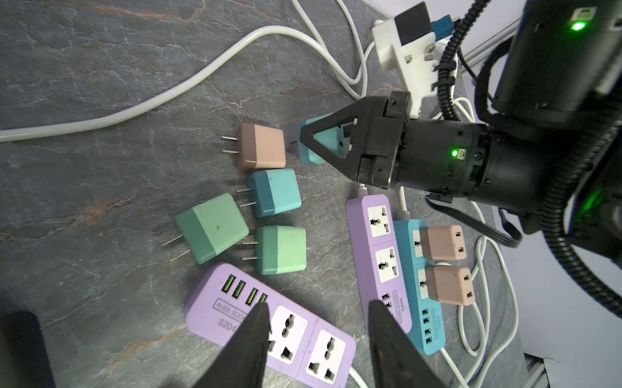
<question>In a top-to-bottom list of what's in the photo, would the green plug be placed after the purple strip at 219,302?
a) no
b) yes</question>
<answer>a</answer>
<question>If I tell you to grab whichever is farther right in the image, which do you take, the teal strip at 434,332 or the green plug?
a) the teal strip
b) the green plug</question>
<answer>a</answer>
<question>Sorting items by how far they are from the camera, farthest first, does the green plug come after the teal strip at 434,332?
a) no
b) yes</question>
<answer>b</answer>
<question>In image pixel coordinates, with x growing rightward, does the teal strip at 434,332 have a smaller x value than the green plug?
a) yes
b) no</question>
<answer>b</answer>
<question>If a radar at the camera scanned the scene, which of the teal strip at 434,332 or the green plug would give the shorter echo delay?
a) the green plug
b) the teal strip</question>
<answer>a</answer>
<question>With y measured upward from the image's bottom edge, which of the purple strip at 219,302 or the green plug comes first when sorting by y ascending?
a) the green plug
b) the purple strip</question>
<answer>b</answer>
